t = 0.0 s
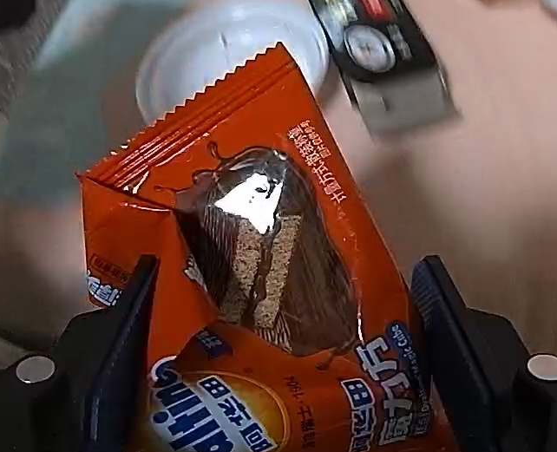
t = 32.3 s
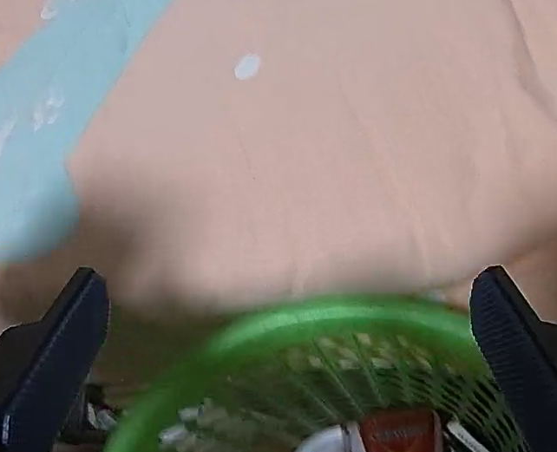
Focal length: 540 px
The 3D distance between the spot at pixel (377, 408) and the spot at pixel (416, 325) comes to fifteen centimetres.
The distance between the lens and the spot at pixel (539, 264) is twenty-four centimetres.
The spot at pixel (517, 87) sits twenty-six centimetres from the camera.
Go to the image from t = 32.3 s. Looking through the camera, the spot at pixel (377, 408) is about thirty-eight centimetres away.
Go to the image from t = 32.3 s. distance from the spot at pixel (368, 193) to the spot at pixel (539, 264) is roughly nine centimetres
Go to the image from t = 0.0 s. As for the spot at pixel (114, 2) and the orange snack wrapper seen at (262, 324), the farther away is the spot at pixel (114, 2).
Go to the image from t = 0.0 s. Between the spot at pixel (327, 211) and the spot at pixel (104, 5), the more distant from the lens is the spot at pixel (104, 5).
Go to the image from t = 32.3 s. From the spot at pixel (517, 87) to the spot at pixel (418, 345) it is fifteen centimetres.
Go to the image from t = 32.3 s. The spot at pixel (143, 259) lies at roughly twenty-nine centimetres from the camera.
